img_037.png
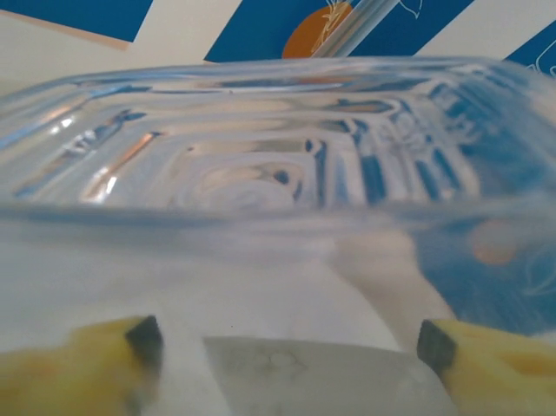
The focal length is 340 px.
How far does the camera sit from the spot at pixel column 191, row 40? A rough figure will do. approximately 0.51 m
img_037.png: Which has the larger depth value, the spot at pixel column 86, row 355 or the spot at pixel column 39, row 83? the spot at pixel column 39, row 83
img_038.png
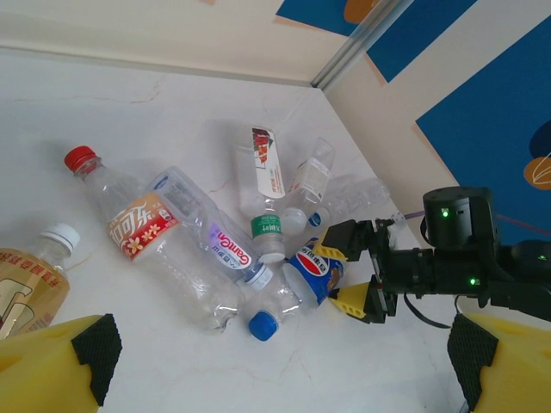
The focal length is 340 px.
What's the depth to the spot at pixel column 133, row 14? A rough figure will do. approximately 0.47 m
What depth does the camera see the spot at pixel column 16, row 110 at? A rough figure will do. approximately 0.38 m
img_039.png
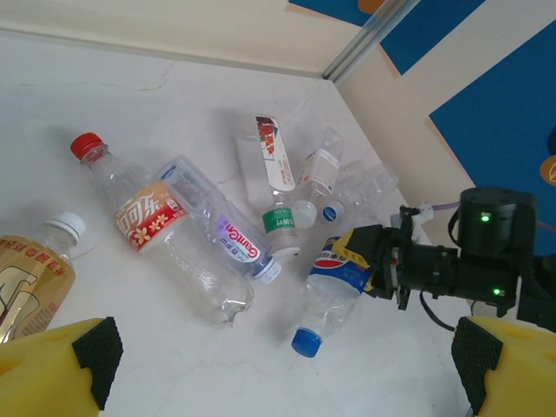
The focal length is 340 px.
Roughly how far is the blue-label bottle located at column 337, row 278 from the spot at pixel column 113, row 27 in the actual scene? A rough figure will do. approximately 0.47 m
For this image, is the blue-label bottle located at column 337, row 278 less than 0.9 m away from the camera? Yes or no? yes
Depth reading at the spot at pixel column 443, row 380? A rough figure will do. approximately 0.54 m
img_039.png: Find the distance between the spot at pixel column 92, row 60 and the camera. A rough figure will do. approximately 0.45 m
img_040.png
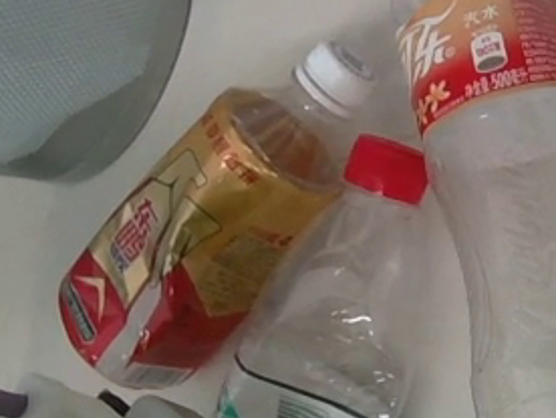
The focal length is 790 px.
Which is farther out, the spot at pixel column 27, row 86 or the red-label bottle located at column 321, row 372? the spot at pixel column 27, row 86
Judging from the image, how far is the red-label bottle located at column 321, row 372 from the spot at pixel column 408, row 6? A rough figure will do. approximately 0.14 m
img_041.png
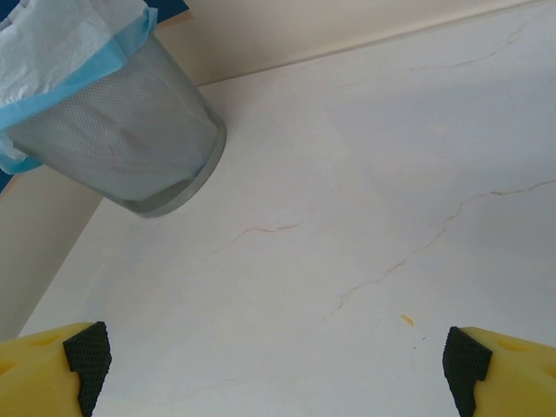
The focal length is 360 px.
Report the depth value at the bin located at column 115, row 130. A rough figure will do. approximately 0.43 m
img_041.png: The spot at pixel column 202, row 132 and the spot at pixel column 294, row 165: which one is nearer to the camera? the spot at pixel column 294, row 165
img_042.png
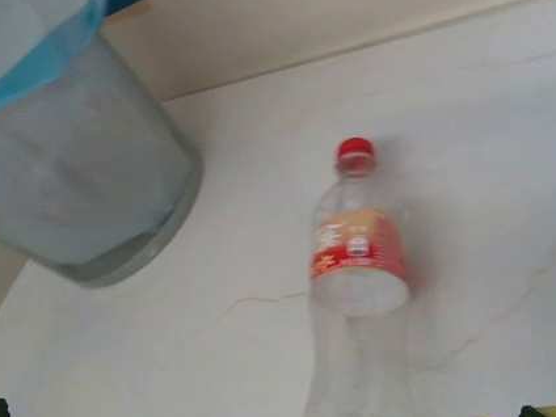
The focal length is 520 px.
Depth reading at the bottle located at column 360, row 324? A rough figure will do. approximately 0.33 m
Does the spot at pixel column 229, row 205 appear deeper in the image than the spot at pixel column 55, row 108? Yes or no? yes
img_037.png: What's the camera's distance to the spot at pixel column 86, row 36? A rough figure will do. approximately 0.42 m
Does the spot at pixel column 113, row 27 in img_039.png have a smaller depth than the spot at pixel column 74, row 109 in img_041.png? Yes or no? no
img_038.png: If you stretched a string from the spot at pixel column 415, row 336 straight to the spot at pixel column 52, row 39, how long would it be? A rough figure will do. approximately 0.71 m
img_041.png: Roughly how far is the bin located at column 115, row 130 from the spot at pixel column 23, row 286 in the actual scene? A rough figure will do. approximately 0.45 m
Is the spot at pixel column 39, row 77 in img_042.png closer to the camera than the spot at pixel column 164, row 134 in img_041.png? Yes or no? yes
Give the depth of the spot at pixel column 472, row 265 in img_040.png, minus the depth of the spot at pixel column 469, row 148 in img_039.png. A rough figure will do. -0.45 m
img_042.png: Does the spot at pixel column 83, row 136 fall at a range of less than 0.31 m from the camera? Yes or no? no
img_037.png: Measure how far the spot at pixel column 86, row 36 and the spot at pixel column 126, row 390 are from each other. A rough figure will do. approximately 0.47 m
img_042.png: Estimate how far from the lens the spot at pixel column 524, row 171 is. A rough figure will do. approximately 0.36 m
